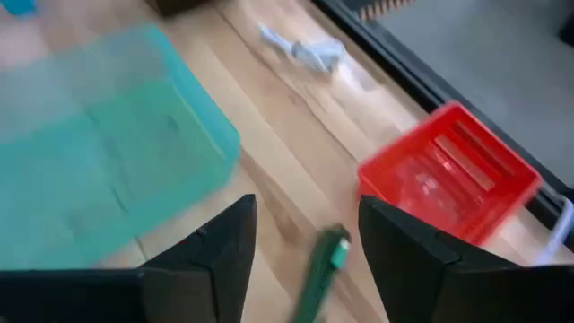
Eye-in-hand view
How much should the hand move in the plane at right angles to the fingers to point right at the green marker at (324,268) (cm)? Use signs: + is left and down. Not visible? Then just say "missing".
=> [-2, 13]
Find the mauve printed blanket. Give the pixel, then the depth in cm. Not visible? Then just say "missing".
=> missing
